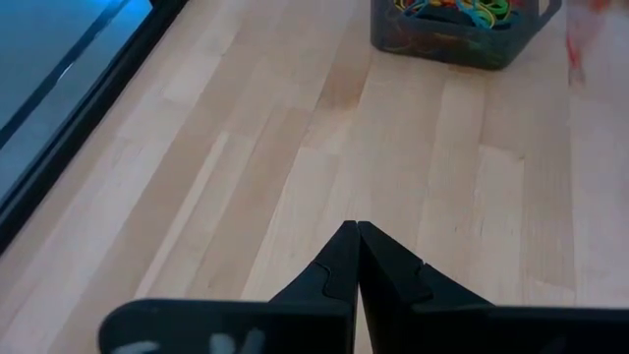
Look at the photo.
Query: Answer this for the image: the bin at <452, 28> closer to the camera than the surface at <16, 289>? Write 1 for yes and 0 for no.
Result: 0
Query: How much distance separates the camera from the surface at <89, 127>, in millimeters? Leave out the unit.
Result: 363
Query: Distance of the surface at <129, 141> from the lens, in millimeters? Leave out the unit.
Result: 359
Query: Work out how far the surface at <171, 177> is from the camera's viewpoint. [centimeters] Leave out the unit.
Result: 33.8
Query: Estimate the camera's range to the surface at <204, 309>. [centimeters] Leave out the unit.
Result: 3.5
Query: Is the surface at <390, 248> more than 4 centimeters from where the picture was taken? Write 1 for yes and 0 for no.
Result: 1
